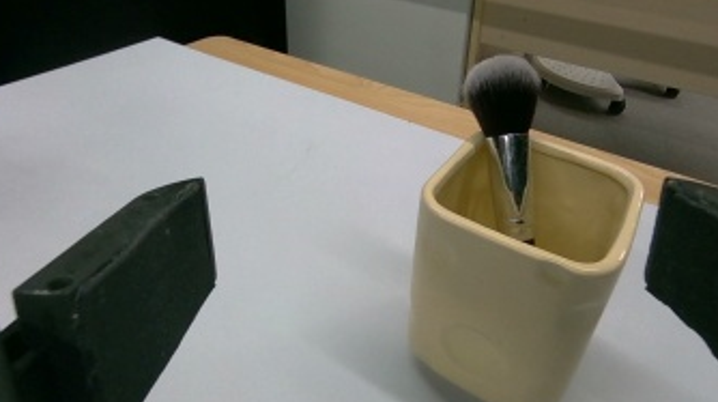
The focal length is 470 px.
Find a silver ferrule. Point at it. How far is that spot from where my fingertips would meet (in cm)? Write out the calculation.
Where the fingertips would meet: pixel (425, 192), depth ≈ 11.2 cm
Silver ferrule: pixel (510, 147), depth ≈ 21.7 cm
Ahead = object depth - fingertip depth = 21.7 - 11.2 = 10.5 cm
Right of the fingertips ≈ 4.8 cm
Down from the fingertips ≈ -1.5 cm
Total distance = √(ahead² + right² + down²) = √(10.5² + 4.8² + (-1.5)²) = 11.6 cm
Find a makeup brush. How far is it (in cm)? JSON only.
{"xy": [501, 87], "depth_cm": 21.1}
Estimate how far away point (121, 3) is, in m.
1.201
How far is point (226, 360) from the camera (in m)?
0.248
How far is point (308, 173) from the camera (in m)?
0.391
